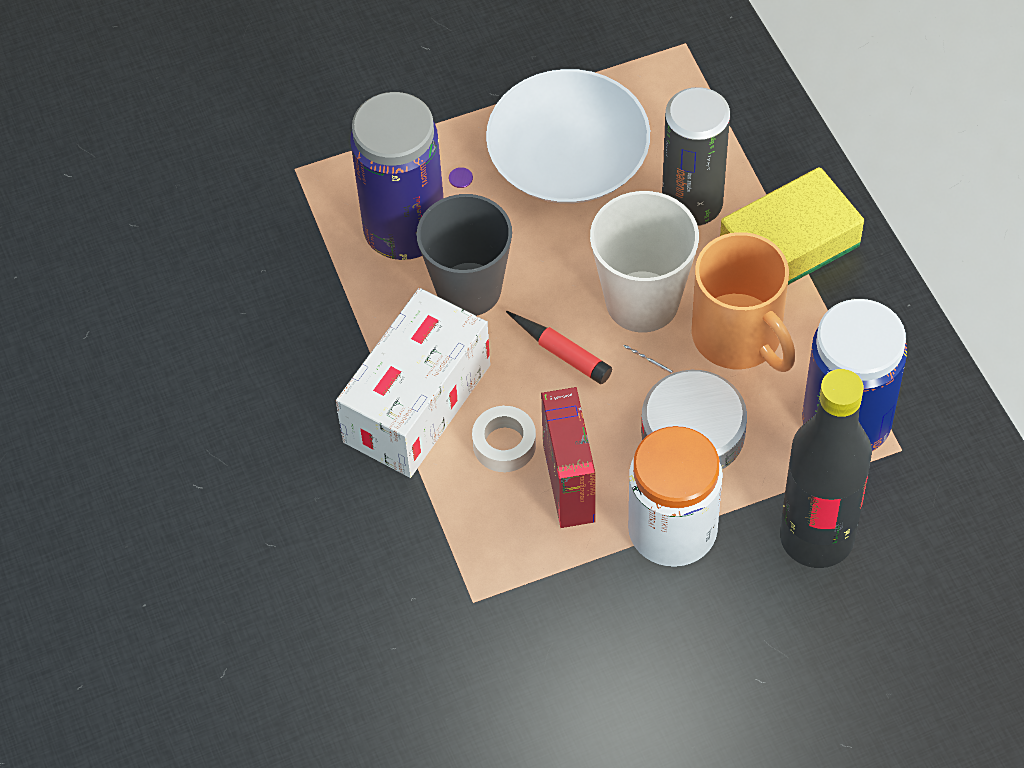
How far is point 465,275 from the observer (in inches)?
78.79

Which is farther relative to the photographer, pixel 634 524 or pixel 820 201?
pixel 820 201

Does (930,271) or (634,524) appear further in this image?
(930,271)

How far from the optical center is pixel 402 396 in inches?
77.06

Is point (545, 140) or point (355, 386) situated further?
point (545, 140)

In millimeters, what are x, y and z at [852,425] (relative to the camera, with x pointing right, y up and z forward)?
(248, -30, 1788)

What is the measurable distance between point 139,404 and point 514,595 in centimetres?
36.0

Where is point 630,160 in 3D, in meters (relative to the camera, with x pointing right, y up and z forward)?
(0.103, 0.194, 2.131)

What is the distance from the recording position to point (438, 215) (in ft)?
6.70

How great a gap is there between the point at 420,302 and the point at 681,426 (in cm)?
25.4

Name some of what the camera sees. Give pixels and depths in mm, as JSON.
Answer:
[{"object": "bowl", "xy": [568, 136], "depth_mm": 2164}, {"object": "coin", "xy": [460, 177], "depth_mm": 2148}]

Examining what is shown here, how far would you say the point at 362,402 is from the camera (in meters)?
1.96

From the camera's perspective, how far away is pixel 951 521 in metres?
1.97

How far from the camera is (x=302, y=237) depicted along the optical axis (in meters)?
2.12

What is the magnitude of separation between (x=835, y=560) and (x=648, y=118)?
463 millimetres

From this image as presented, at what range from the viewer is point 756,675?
1.90 m

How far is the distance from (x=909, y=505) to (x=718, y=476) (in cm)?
19.0

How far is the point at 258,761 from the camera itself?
73.89 inches
